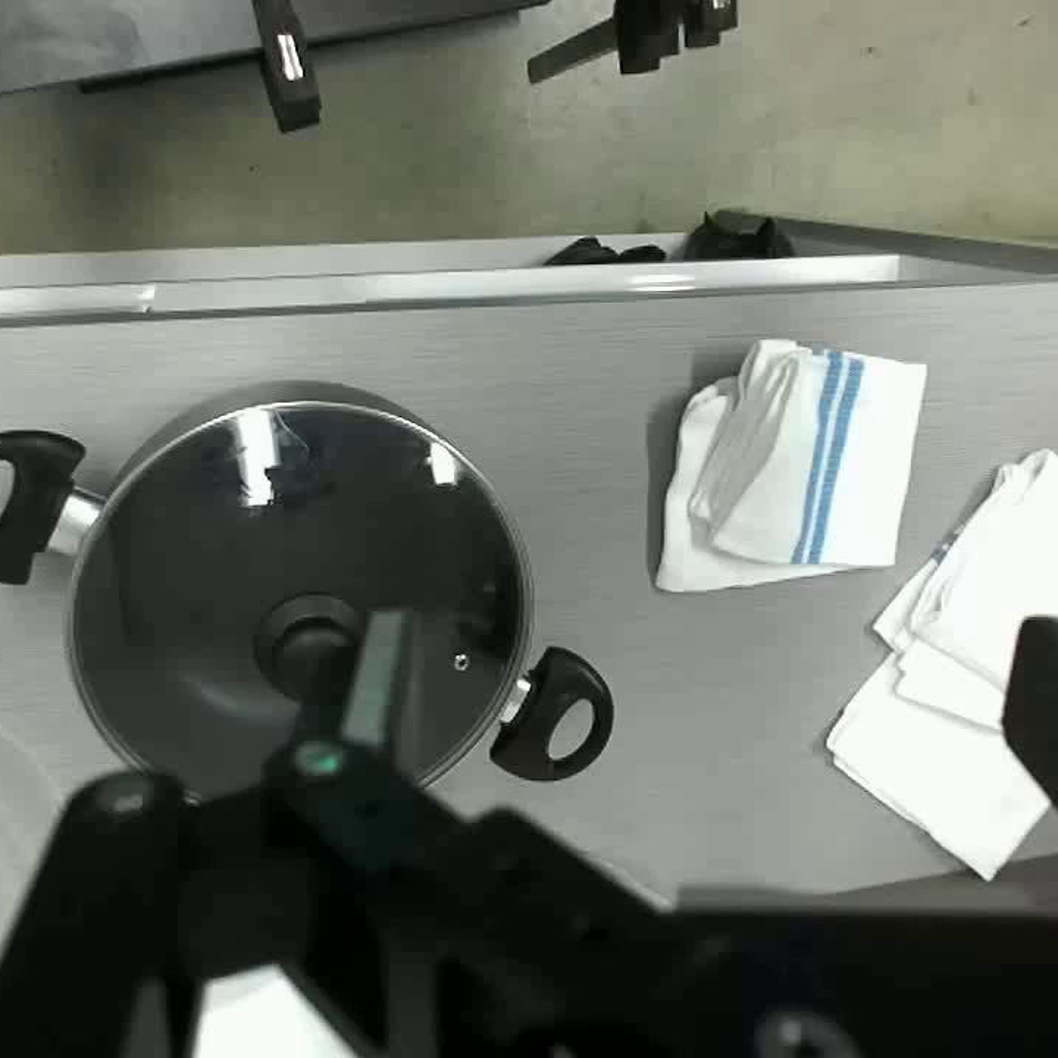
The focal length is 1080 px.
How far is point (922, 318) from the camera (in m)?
0.72
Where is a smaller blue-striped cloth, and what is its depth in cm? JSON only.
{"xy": [804, 475], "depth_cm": 71.3}
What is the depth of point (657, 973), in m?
0.08
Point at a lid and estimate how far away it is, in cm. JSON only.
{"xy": [301, 519], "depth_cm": 57.8}
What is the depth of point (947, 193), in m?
1.73
